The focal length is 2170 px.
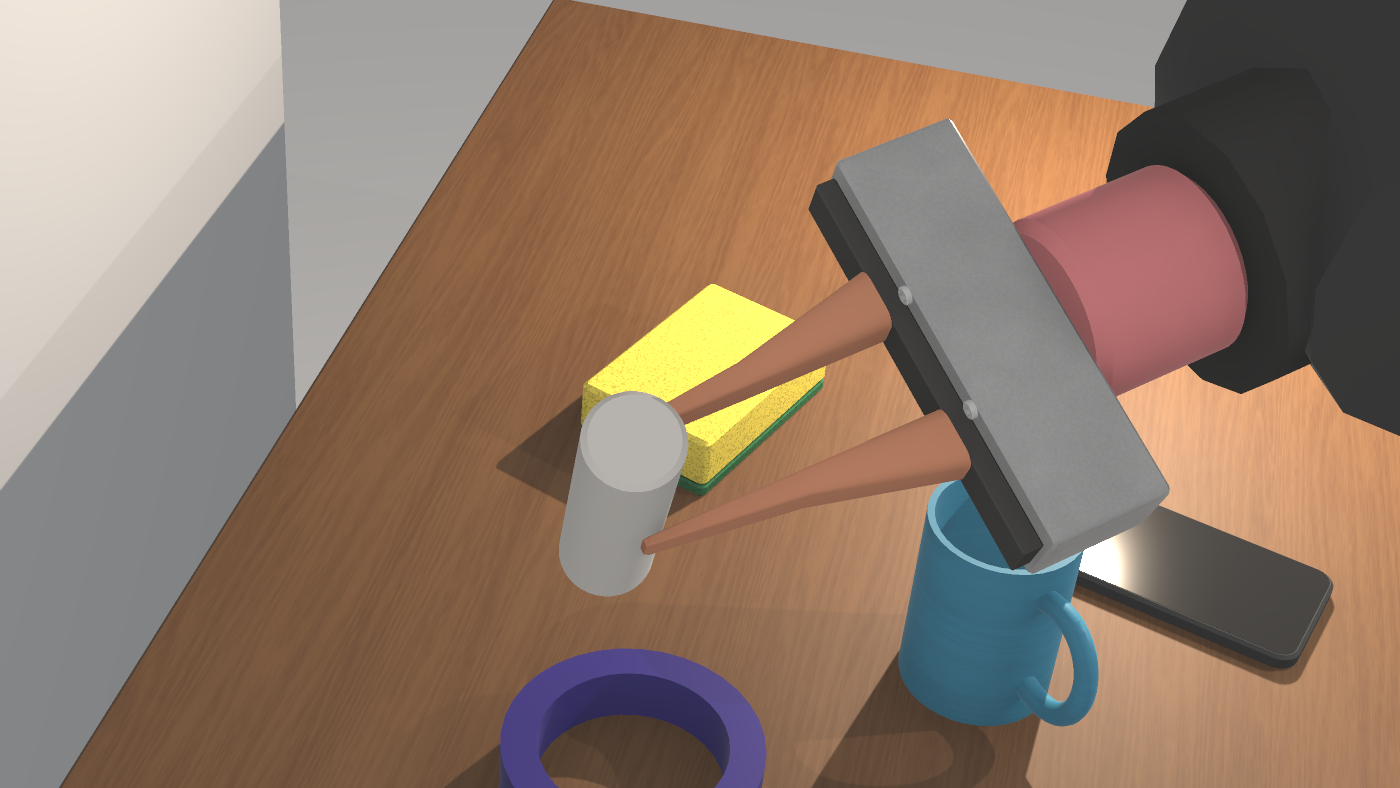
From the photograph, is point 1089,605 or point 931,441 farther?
point 1089,605

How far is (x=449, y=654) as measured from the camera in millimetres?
914

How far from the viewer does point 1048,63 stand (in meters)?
3.335

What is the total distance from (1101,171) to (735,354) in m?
0.333

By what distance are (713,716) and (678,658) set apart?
31 millimetres

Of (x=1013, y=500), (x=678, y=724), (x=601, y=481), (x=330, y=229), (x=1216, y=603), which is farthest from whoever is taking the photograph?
(x=330, y=229)

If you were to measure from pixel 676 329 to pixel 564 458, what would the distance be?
88 millimetres

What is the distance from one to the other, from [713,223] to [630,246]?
53mm

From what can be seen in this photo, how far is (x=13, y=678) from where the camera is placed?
1.247 m

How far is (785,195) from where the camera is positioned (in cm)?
122.0

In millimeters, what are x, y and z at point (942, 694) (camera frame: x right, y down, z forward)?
(101, 125, 902)

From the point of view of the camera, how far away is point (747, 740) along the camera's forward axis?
0.856 metres

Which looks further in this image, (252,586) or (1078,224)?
(252,586)

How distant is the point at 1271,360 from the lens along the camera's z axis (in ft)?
1.825

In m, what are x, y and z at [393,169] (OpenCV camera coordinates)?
(-0.417, -0.305, 2.945)

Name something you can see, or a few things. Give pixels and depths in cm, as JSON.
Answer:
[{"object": "cylinder", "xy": [620, 490], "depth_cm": 48.5}, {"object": "phone", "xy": [1211, 585], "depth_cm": 97.6}]

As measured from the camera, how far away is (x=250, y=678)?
893 mm

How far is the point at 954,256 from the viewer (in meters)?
0.548
